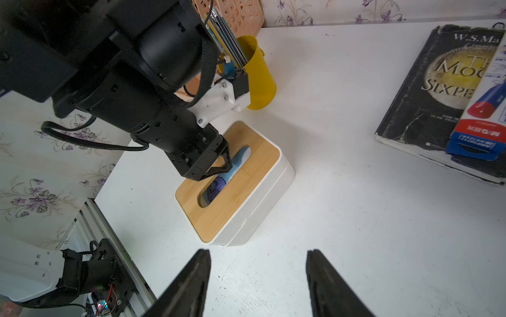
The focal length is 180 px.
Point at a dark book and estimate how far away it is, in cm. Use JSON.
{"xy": [438, 91], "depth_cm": 27.8}
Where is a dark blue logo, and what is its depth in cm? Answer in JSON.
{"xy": [218, 184], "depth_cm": 28.7}
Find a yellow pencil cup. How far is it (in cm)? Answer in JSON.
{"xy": [257, 79], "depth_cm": 38.1}
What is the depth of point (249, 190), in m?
0.263
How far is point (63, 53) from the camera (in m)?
0.109
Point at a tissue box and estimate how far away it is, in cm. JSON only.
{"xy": [263, 197], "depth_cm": 28.9}
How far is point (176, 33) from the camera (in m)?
0.134
